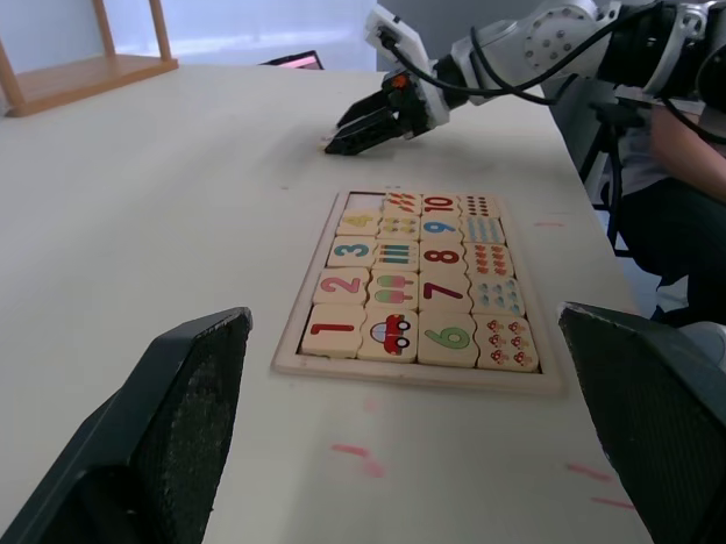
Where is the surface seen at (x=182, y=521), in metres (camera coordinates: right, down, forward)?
(-0.026, 0.036, 0.065)

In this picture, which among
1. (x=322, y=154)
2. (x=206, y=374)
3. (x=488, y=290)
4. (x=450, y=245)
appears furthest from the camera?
(x=322, y=154)

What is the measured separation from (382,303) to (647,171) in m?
1.009

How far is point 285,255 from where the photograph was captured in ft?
0.954

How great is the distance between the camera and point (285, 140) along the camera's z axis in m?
0.472

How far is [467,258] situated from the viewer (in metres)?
0.284

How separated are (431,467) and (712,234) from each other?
96.4 centimetres

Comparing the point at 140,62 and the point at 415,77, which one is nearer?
the point at 415,77

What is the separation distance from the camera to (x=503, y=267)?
27.5 centimetres

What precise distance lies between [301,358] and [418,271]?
93 millimetres

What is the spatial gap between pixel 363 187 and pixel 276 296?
158 mm

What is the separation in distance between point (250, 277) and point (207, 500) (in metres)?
0.202

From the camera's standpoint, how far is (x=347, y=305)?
243mm

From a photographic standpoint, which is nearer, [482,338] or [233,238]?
[482,338]

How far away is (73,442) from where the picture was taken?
56 mm

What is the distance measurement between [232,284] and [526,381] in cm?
16.6

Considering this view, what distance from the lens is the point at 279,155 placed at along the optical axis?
1.434ft

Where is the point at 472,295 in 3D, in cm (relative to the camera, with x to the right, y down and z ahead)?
(6.0, 1.3, 25.2)

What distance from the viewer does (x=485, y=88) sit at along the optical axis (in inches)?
15.83

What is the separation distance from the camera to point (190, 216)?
334mm

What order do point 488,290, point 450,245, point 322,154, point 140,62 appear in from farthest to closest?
1. point 140,62
2. point 322,154
3. point 450,245
4. point 488,290

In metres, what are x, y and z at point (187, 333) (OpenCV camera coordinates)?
(-0.029, 0.010, 0.075)

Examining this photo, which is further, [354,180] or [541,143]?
[541,143]
